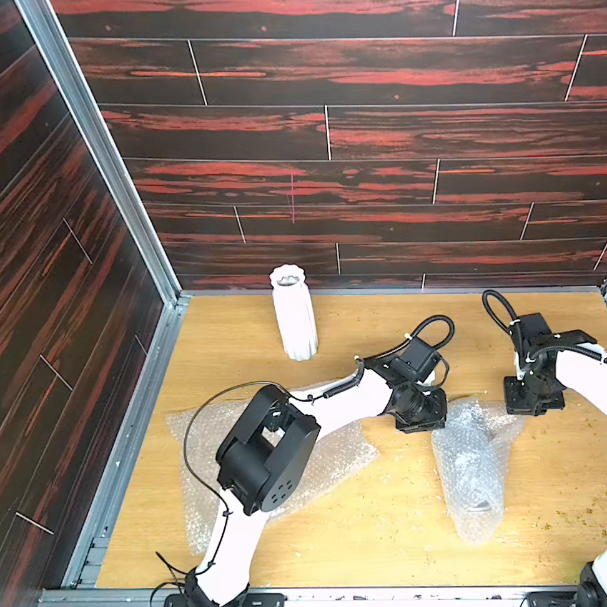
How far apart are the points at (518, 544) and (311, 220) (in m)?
0.800
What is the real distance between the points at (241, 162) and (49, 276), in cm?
41.6
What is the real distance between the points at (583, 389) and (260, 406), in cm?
42.7
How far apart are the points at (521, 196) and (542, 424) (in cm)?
50.2
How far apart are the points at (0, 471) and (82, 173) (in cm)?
55.7
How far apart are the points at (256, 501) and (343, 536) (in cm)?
36.2
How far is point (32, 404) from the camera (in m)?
0.758
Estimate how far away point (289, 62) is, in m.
0.808
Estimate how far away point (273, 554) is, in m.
0.826
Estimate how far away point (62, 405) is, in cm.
83.7
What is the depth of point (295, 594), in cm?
78.4
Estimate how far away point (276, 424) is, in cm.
58.3
